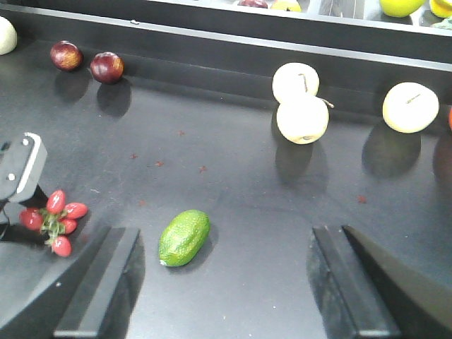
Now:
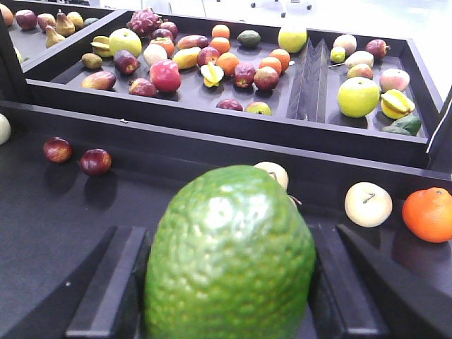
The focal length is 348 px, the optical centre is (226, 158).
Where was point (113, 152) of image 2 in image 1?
[125, 57]
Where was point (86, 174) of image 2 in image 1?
[97, 81]
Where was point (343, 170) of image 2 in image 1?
[383, 70]
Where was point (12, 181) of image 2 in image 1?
[22, 88]
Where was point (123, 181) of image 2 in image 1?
[138, 89]
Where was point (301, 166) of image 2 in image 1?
[334, 66]
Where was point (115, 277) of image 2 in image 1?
on the gripper
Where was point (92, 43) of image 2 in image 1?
out of view
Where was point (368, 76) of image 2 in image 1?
out of view
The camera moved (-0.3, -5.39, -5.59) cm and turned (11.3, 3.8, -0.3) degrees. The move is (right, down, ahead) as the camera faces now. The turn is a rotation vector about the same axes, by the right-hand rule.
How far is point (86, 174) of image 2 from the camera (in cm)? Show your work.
Same point in image 1: (97, 81)
Lens distortion: small
Corrected for the turn = (97, 81) rotated by (-11.3, -3.8, 0.3) degrees = (74, 149)
Parallax in y = 149 - 174 = -25 px
Pixels from centre = 149 - 158 = -9 px
Depth = (focal length × move down - pixels from centre × move ahead) / parallax = (348 × (-5.39) - (-9) × (-5.59)) / (-25) = (-1875.72 - 50.31) / (-25) = -1926.03 / (-25) = 77.0 cm
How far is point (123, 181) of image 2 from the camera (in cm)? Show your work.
Same point in image 1: (138, 89)
Lens distortion: small
Corrected for the turn = (138, 89) rotated by (-11.3, -3.8, 0.3) degrees = (115, 157)
Parallax in y = 157 - 181 = -24 px
Pixels from centre = 157 - 158 = -1 px
Depth = (focal length × move down - pixels from centre × move ahead) / parallax = (348 × (-5.39) - (-1) × (-5.59)) / (-24) = (-1875.72 - 5.59) / (-24) = -1881.31 / (-24) = 78.4 cm
